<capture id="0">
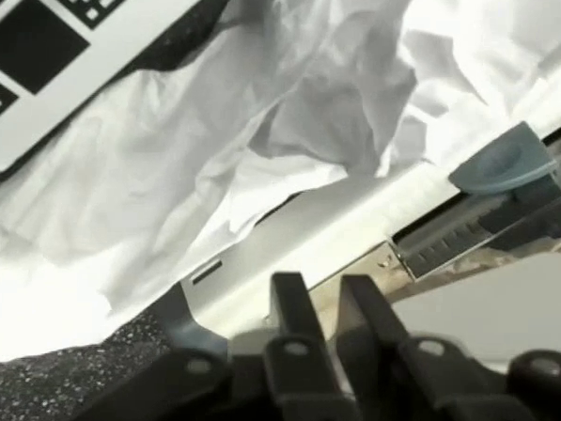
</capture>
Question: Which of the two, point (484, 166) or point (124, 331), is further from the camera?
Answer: point (124, 331)

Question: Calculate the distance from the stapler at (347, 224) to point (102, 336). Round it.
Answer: 0.10 metres

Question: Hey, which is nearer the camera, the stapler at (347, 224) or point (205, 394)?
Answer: point (205, 394)

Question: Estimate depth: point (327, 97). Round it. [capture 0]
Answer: 0.20 metres

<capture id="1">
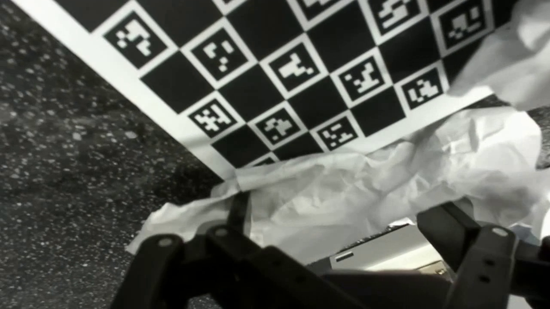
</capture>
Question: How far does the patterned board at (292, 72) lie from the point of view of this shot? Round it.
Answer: 0.14 metres

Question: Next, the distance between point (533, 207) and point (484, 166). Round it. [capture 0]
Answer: 0.03 metres

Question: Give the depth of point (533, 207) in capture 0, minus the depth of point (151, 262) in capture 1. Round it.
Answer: 0.17 metres

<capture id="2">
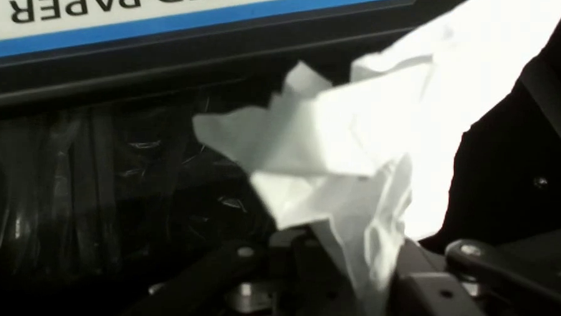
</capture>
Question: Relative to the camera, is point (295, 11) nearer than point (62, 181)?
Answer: yes

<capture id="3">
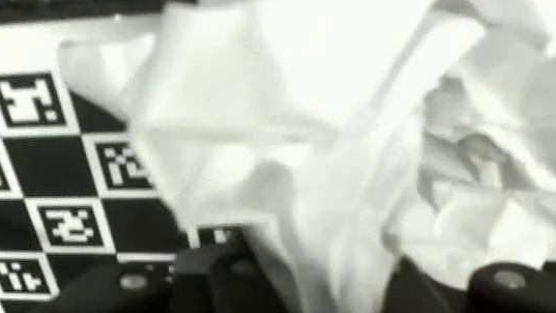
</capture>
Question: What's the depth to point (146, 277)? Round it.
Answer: 0.12 metres

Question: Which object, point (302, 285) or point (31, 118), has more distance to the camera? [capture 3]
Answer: point (31, 118)

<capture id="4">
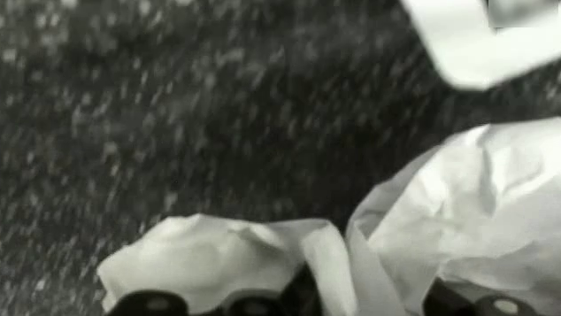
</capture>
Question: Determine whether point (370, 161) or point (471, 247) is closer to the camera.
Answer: point (471, 247)

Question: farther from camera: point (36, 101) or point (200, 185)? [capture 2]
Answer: point (200, 185)

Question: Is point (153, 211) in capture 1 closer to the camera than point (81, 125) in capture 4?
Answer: no

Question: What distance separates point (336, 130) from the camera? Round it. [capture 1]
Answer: 0.16 metres

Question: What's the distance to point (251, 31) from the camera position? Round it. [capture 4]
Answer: 0.15 metres

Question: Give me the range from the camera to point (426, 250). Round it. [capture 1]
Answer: 0.22 metres

